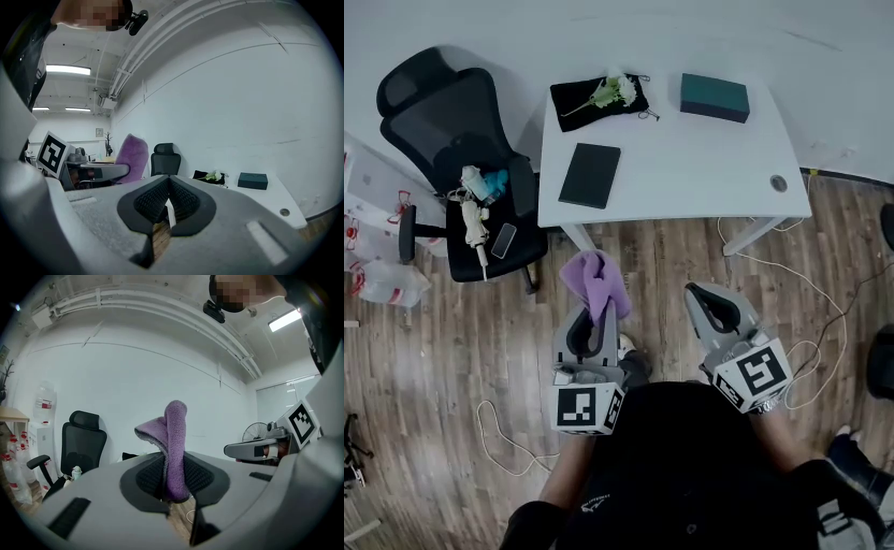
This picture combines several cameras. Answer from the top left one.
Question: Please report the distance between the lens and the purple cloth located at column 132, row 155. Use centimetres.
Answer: 17.3 cm.

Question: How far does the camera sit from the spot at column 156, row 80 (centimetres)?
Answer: 144.7 cm.

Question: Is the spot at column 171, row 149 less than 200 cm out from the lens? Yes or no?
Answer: Yes.

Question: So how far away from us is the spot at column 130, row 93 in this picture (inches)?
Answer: 91.4 in.

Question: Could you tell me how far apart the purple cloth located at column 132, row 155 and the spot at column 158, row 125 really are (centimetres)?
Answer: 126.5 cm.

